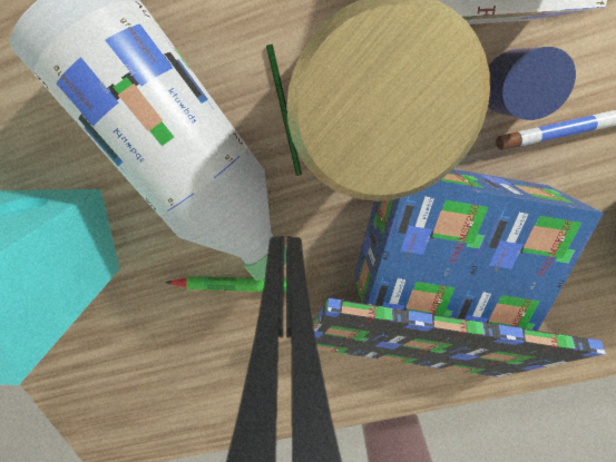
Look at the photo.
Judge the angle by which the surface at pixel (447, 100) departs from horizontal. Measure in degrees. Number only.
0
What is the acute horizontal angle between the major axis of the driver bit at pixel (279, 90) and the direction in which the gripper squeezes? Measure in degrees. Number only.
76
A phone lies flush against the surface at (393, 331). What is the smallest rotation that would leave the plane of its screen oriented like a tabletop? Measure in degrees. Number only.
36
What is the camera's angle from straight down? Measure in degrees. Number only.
25
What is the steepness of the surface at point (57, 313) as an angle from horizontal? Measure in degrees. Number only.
90
